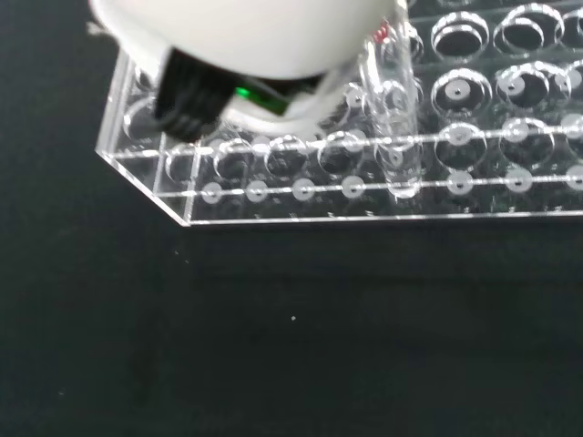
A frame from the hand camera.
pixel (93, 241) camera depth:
11.4 inches
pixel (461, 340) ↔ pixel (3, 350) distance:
8.6 inches
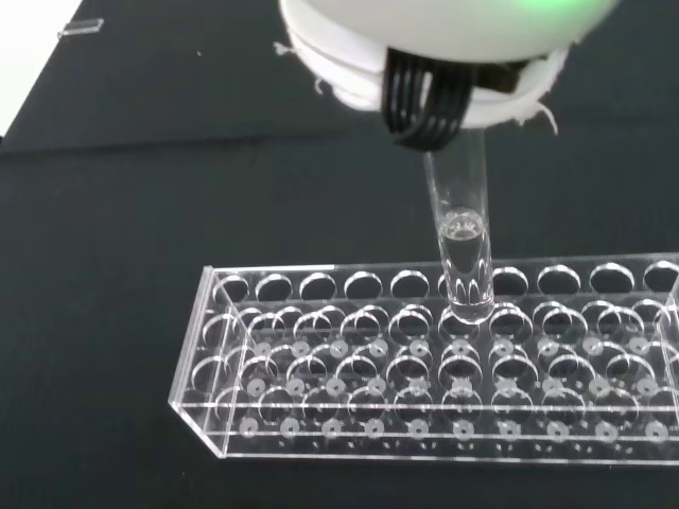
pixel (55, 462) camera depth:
14.7 inches
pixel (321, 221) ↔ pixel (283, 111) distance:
4.9 inches
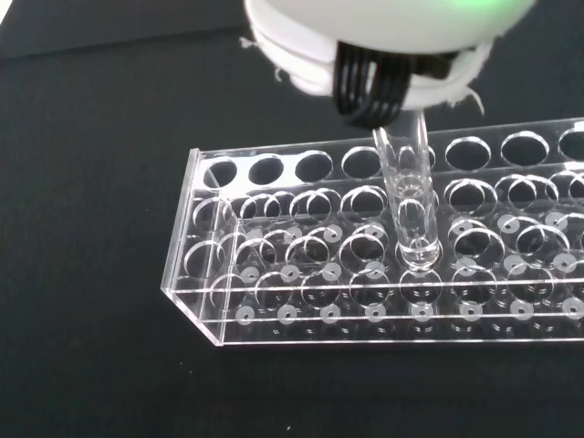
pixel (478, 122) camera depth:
13.6 inches
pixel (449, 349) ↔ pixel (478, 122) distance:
5.8 inches
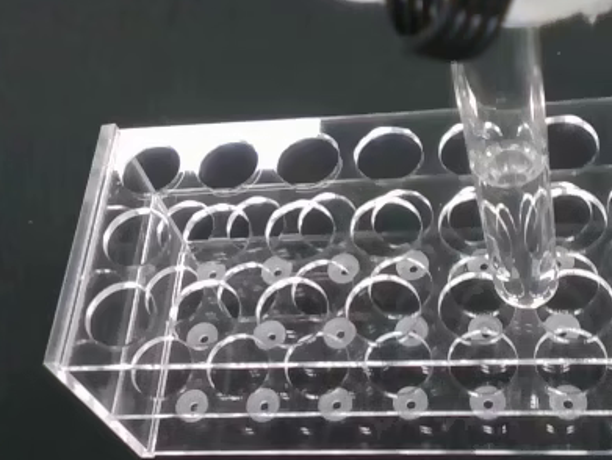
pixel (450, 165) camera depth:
12.6 inches
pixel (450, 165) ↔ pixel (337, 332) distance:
2.7 inches
